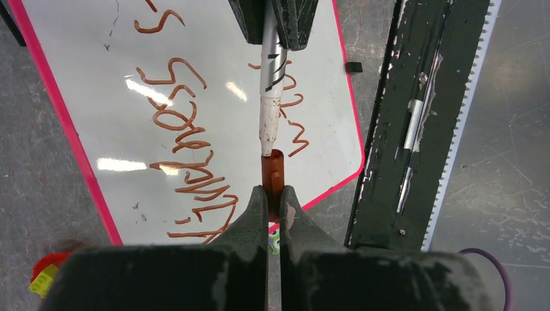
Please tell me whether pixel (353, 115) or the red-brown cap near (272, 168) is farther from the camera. pixel (353, 115)
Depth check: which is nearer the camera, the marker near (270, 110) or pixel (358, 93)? the marker near (270, 110)
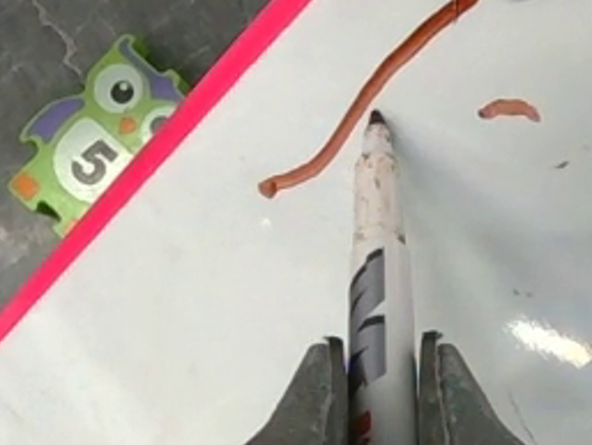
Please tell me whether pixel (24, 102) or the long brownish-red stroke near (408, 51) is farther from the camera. pixel (24, 102)
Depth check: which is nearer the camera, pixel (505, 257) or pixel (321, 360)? pixel (321, 360)
